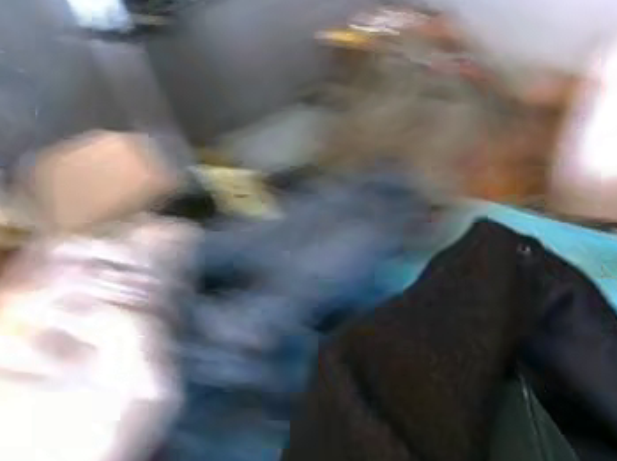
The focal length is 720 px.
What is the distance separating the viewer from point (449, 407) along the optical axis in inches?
3.48

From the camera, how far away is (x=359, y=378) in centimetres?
9.6

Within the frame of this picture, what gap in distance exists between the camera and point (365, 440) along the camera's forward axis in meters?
0.085

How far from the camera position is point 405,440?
0.276ft

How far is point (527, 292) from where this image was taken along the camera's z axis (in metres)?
0.109

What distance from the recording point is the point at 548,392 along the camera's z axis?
4.20 inches

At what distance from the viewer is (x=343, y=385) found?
0.096 meters

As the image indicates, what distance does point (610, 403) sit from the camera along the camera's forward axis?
103mm
